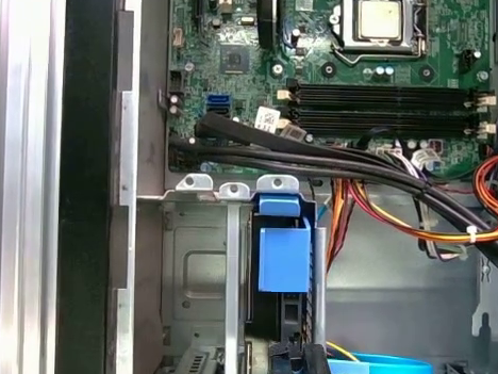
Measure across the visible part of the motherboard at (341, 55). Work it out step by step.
True size ≈ 24.6 cm
Edge pixels: (170, 55), (492, 55)
Apparent size = 492 − 170 = 322 px
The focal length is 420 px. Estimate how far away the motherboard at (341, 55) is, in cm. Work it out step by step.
Depth = focal length × true size ÷ apparent size = 420 × 24.6 ÷ 322 = 32.1 cm
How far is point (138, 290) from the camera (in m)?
0.253
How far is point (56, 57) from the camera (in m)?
0.329
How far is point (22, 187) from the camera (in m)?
0.326
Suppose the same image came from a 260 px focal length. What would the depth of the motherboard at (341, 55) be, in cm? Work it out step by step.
Depth = focal length × true size ÷ apparent size = 260 × 24.6 ÷ 322 = 19.9 cm
